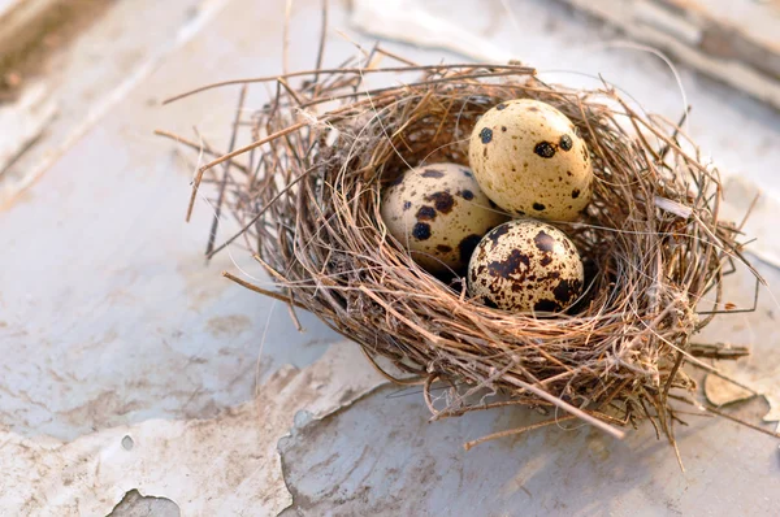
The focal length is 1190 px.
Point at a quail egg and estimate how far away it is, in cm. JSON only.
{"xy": [438, 214], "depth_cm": 31.1}
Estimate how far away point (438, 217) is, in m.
0.311
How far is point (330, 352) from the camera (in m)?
0.321
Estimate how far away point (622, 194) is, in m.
0.316
